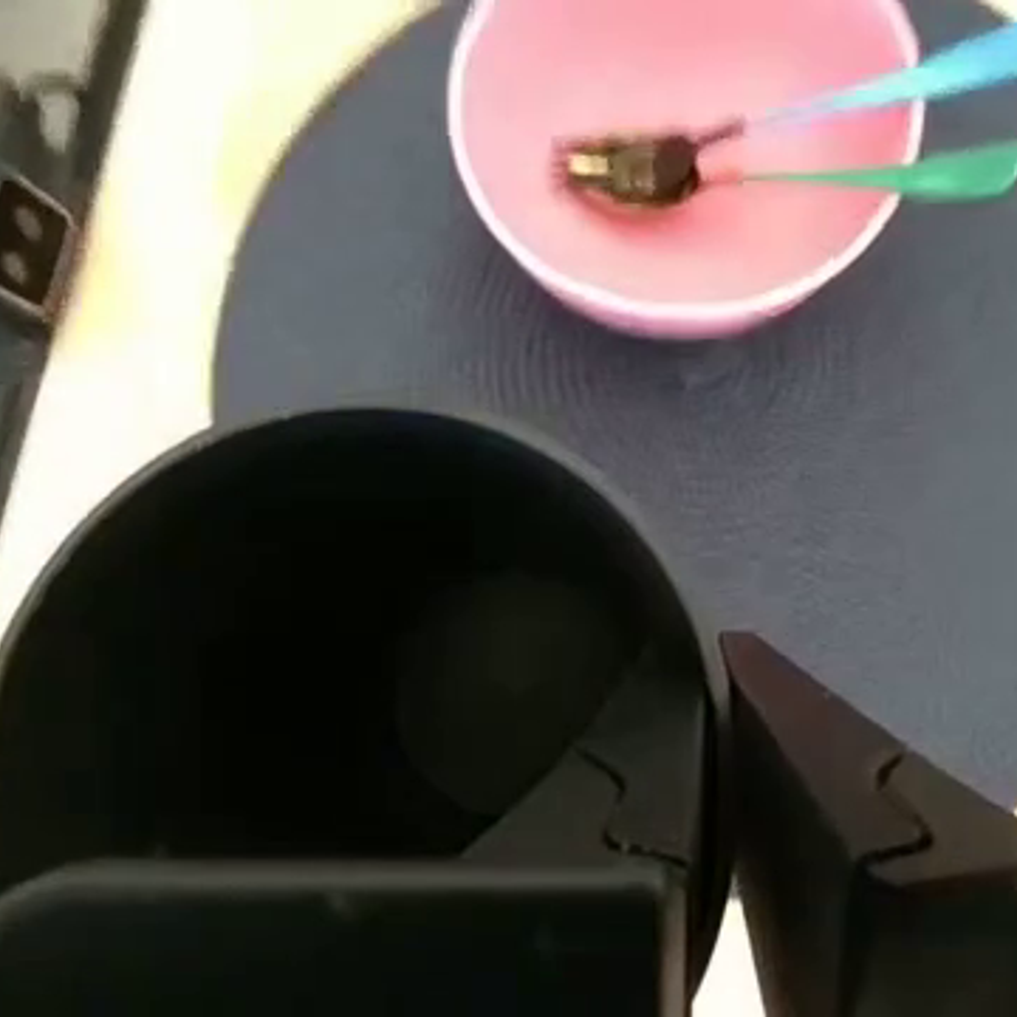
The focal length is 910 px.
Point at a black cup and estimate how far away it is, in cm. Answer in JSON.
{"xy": [354, 608], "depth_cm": 14.5}
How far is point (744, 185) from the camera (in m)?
0.352
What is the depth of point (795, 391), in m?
0.346
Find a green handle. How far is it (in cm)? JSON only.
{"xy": [967, 173], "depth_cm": 26.1}
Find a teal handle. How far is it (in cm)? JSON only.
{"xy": [998, 55], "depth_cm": 26.7}
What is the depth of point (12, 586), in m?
0.347
